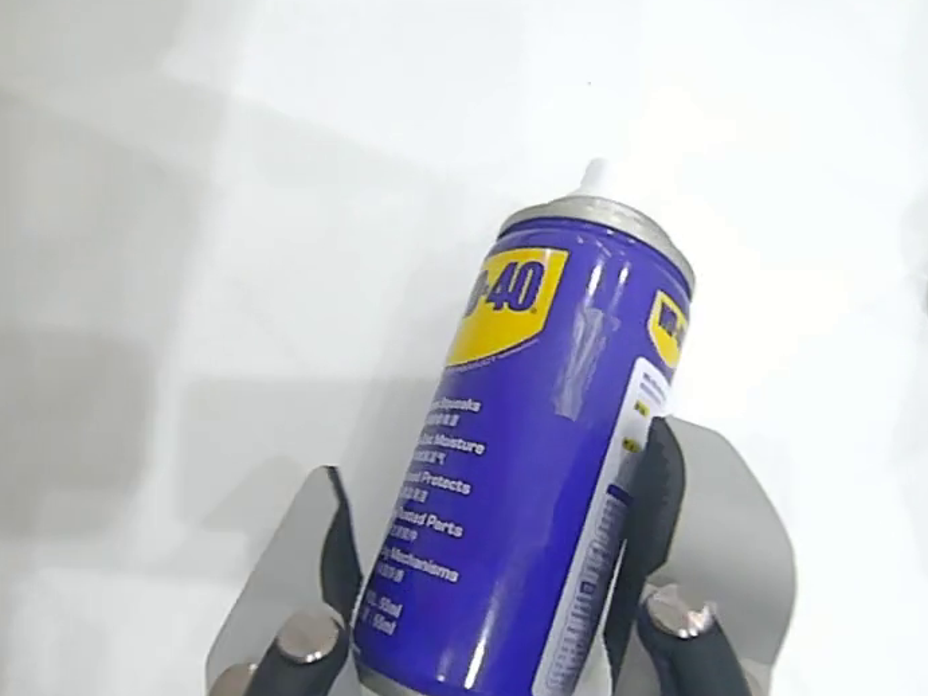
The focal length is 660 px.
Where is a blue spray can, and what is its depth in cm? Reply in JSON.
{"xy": [486, 587], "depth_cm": 9.9}
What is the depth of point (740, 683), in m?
0.075
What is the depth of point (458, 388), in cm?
11.0
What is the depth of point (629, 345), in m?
0.106
